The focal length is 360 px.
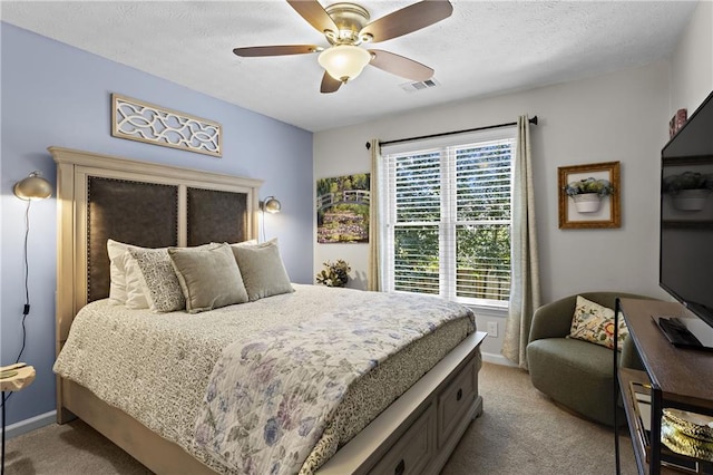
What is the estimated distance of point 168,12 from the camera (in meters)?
2.16

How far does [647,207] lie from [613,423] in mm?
1695

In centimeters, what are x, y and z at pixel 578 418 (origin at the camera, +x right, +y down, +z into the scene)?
(152, 124, 245)

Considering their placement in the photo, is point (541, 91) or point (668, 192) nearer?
point (668, 192)

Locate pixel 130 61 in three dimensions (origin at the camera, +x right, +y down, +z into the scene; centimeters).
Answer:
(-176, -137, 278)

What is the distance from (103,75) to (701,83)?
3.97 metres

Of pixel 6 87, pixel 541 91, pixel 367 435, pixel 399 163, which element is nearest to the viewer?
pixel 367 435

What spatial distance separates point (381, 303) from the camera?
2406 mm

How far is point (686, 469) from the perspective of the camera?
0.97 m

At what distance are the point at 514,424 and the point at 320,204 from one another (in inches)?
126

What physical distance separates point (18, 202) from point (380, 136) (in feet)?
10.7

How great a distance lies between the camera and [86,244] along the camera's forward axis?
2508mm

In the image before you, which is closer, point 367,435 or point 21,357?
point 367,435

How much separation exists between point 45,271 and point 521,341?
3780mm

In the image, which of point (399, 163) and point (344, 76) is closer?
point (344, 76)

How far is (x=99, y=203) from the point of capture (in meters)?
2.58

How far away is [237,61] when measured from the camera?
110 inches

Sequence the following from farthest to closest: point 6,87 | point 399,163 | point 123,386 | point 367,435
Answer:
point 399,163
point 6,87
point 123,386
point 367,435

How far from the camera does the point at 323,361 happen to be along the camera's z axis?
139 cm

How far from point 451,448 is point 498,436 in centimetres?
44

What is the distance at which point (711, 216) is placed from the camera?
1.11 m

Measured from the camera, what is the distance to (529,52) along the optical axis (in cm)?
265

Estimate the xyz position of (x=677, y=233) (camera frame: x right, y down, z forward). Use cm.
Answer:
(130, -2, 145)
